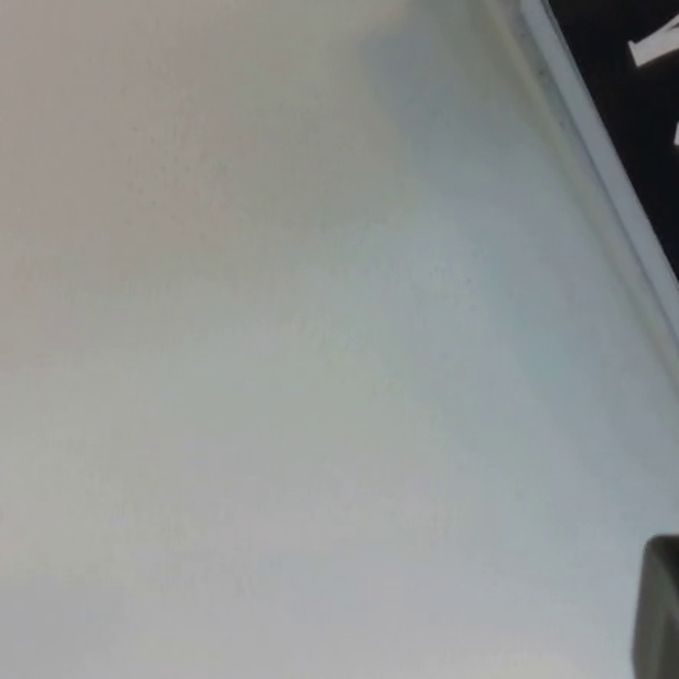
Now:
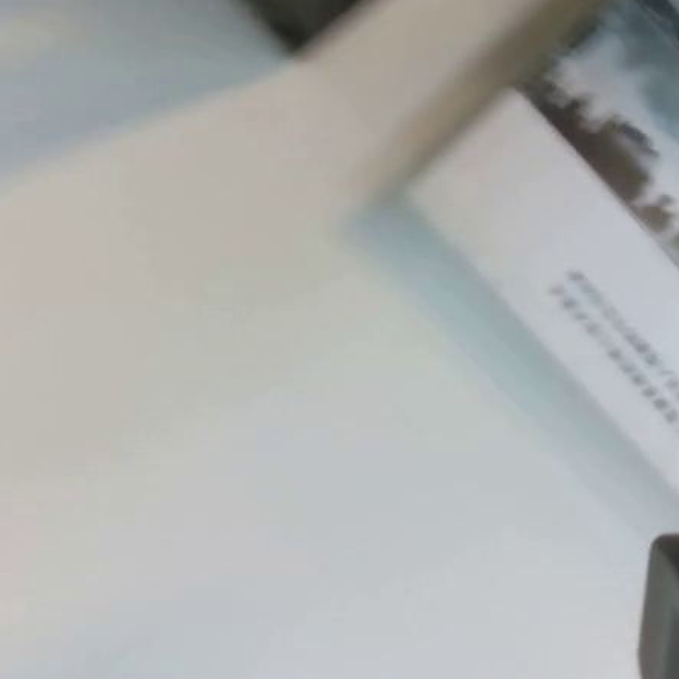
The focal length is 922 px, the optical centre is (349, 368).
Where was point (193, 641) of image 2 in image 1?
[153, 415]
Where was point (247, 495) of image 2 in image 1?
[245, 280]
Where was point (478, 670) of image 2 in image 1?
[432, 500]
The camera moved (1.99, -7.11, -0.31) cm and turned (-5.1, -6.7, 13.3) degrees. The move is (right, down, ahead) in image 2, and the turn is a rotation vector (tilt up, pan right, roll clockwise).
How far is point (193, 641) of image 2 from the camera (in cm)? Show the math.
In image 1: (153, 415)
Lens distortion: small
Corrected for the turn = (153, 415) rotated by (5.1, 6.7, -13.3) degrees = (269, 364)
Disparity in y = 364 - 641 = -277 px
Pixels from centre = 364 - 368 = -4 px
Depth = (focal length · move down - pixels from centre · move ahead) / disparity = (922 · (-7.11) - (-4) · (-0.31)) / (-277) = (-6555.42 - 1.24) / (-277) = -6556.66 / (-277) = 23.7 cm
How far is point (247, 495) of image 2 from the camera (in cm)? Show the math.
In image 1: (245, 280)
Lens distortion: small
Corrected for the turn = (245, 280) rotated by (5.1, 6.7, -13.3) degrees = (325, 212)
Disparity in y = 212 - 495 = -283 px
Pixels from centre = 212 - 368 = -156 px
Depth = (focal length · move down - pixels from centre · move ahead) / disparity = (922 · (-7.11) - (-156) · (-0.31)) / (-283) = (-6555.42 - 48.36) / (-283) = -6603.78 / (-283) = 23.3 cm
